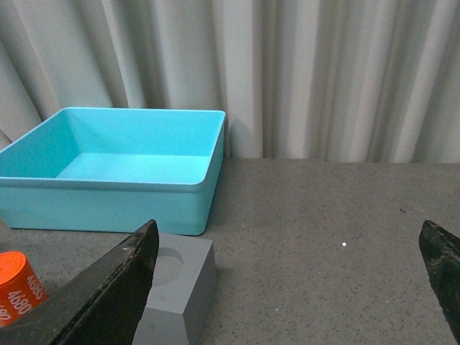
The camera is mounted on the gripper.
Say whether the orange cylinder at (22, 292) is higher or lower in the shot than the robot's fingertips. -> Lower.
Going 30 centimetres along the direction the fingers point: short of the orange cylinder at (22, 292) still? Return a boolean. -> False
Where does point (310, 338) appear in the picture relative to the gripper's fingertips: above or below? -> Below.
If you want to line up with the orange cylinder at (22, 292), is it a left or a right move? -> Left.
